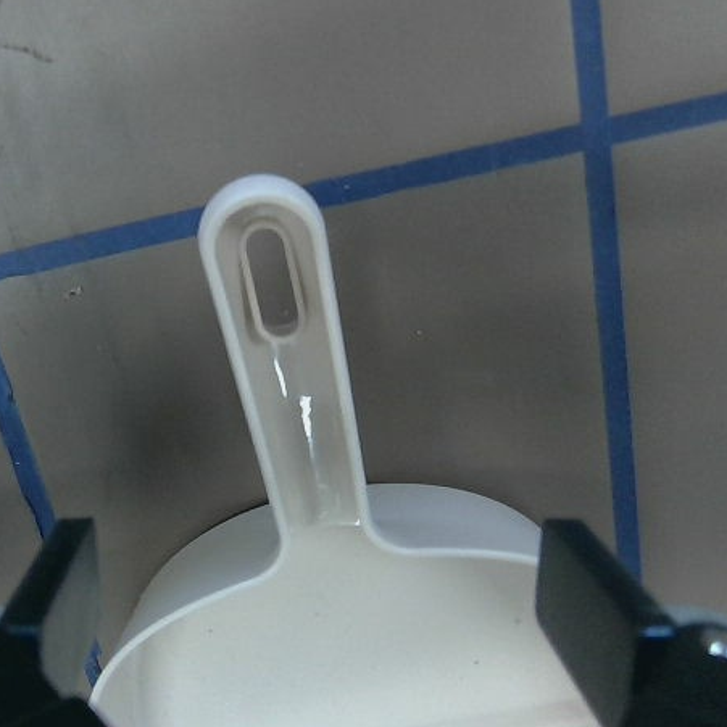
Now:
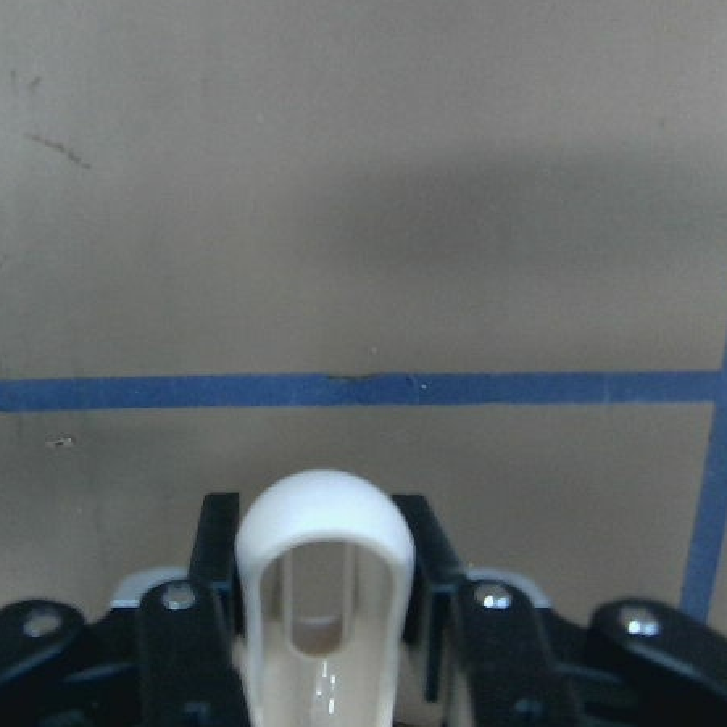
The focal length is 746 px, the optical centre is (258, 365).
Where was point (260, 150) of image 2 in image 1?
[179, 20]
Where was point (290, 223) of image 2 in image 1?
[215, 73]
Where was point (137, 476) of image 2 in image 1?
[138, 308]
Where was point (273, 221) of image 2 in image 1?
[201, 75]
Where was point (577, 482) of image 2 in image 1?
[488, 242]
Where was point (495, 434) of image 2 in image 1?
[413, 215]
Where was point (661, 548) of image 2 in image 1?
[570, 286]
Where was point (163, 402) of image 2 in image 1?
[146, 241]
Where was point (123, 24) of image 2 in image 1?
out of view
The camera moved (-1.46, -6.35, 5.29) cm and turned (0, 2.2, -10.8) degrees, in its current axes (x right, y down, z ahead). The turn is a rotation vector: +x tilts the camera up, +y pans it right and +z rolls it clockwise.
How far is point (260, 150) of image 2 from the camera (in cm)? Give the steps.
Same point in image 1: (179, 20)
Lens distortion: small
With the camera's turn undone = (179, 20) rotated by (0, -2.2, 10.8) degrees = (216, 8)
Parallax in y = 8 - 150 = -142 px
Pixels from centre = 8 - 365 = -357 px
Depth = (focal length * move down - pixels from centre * move ahead) / parallax = (746 * (-6.35) - (-357) * 5.29) / (-142) = (-4737.1 - (-1888.53)) / (-142) = -2848.57 / (-142) = 20.1 cm
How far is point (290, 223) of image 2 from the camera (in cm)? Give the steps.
Same point in image 1: (215, 73)
Lens distortion: small
With the camera's turn undone = (215, 73) rotated by (0, -2.2, 10.8) degrees = (242, 67)
Parallax in y = 67 - 223 = -156 px
Pixels from centre = 67 - 365 = -298 px
Depth = (focal length * move down - pixels from centre * move ahead) / parallax = (746 * (-6.35) - (-298) * 5.29) / (-156) = (-4737.1 - (-1576.42)) / (-156) = -3160.68 / (-156) = 20.3 cm
